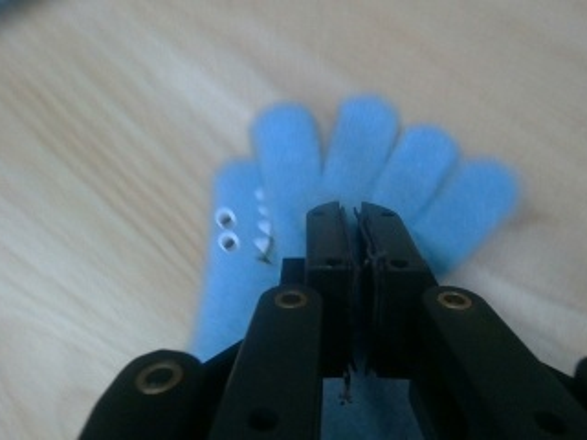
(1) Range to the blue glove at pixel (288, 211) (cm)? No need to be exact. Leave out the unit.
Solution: 11
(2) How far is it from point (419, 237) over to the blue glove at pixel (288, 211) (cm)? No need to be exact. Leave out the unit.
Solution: 3
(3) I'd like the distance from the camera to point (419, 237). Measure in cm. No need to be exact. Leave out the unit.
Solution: 10
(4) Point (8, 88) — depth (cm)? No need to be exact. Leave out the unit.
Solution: 14
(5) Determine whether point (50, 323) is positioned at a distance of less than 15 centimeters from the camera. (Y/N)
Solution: Y
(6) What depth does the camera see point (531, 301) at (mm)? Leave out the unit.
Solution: 115
